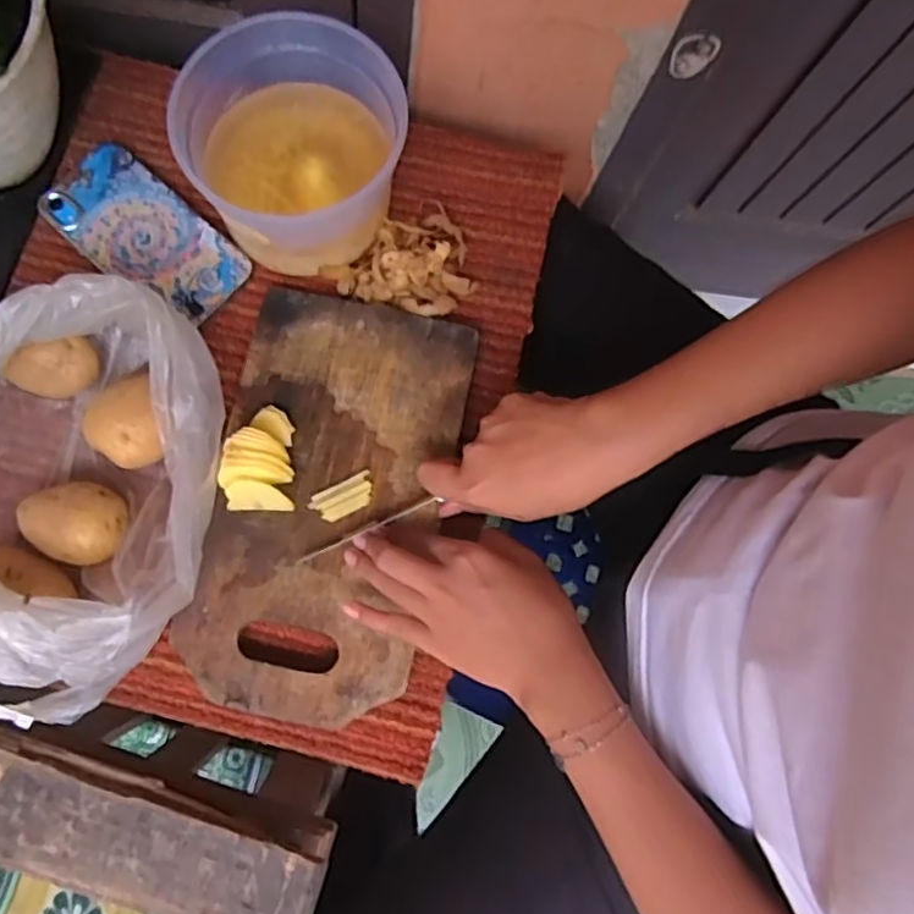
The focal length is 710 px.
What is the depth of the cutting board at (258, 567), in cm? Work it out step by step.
Opposite edges: (359, 300), (269, 720)
Physical size across the line of sight ~ 28.1 cm
Apparent size = sqrt((359 - 269)**2 + (720 - 300)**2) = 430 px
Distance from the camera = focal length * physical size / apparent size = 710 * 28.1 / 430 = 46.4 cm
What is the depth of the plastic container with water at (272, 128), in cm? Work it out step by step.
Opposite edges: (286, 11), (286, 276)
Physical size across the line of sight ~ 17.7 cm
Apparent size = 276 - 11 = 265 px
Distance from the camera = focal length * physical size / apparent size = 710 * 17.7 / 265 = 47.4 cm
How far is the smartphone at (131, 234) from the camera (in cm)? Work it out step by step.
Opposite edges: (74, 175), (220, 307)
Physical size across the line of sight ~ 14.3 cm
Apparent size = sqrt((220 - 74)**2 + (307 - 175)**2) = 197 px
Distance from the camera = focal length * physical size / apparent size = 710 * 14.3 / 197 = 51.5 cm
